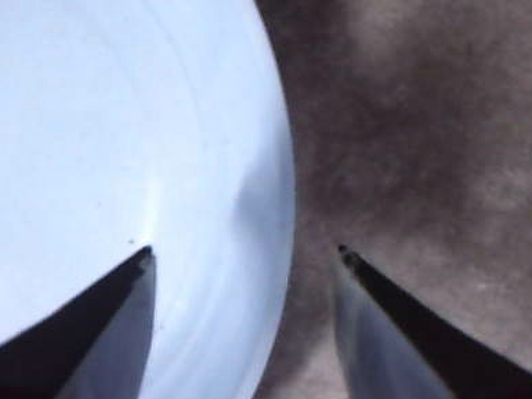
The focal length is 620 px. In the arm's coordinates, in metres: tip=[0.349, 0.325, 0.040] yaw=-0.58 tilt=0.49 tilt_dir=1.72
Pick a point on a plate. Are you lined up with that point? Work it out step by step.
Plate: pixel (7, 89)
Going straight down, the gripper lands at: (256, 259)
Offset right in the image ≈ -0.077 m
Offset up in the image ≈ 0.039 m
Image right, in the arm's axes = (cos(yaw), sin(yaw)) = (cos(-0.58), sin(-0.58)) = (0.836, -0.548)
Image up, in the arm's axes = (-sin(yaw), cos(yaw)) = (0.548, 0.836)
Move = offset right * image right + offset up * image up = -0.077 * (0.836, -0.548) + 0.039 * (0.548, 0.836) = (-0.043, 0.075) m
Goal = tip + move = (0.349, 0.325) + (-0.043, 0.075) = (0.306, 0.400) m
Length of the move = sqrt((-0.043)^2 + 0.075^2) = 0.086 m
Lined up (within 0.02 m)? 0.086 >= 0.02, so no
